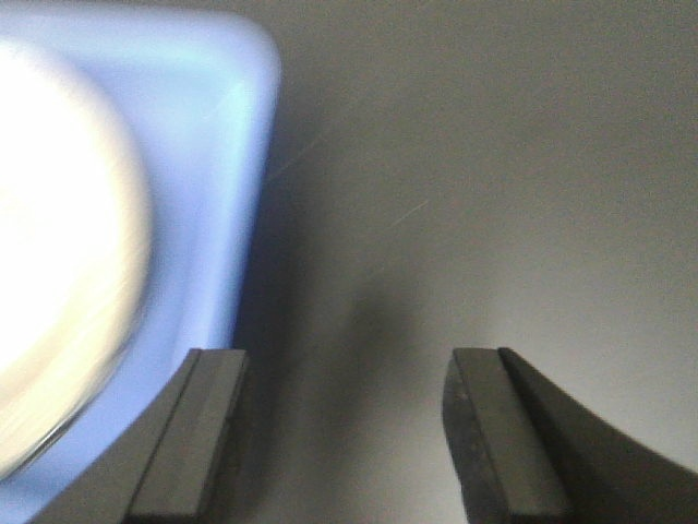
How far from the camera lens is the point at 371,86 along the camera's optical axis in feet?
0.933

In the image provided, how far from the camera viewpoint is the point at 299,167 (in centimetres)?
27.8

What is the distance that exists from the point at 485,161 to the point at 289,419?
0.154 meters

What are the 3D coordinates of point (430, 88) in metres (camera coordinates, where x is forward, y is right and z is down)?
(0.281, 0.042, -0.081)

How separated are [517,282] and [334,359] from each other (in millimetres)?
92

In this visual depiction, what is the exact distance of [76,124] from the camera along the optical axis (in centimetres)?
26.3

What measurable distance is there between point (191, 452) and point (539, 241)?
210 mm

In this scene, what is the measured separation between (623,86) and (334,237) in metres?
0.159

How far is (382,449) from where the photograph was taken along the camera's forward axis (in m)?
0.241

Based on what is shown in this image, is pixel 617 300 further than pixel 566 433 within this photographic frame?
Yes

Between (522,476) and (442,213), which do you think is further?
(442,213)

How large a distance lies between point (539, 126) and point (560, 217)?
0.153 feet

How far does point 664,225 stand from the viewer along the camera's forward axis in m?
0.248

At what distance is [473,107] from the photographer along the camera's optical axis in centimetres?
27.5

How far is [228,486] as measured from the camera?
0.090 meters

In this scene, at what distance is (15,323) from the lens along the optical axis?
0.846 ft

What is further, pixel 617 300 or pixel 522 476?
pixel 617 300

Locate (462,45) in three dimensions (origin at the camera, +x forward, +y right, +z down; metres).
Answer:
(0.282, 0.059, -0.103)

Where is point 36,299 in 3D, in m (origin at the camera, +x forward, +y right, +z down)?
(0.260, -0.148, 0.026)

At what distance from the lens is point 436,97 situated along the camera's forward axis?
10.99 inches

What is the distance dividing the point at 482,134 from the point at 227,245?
0.135 m
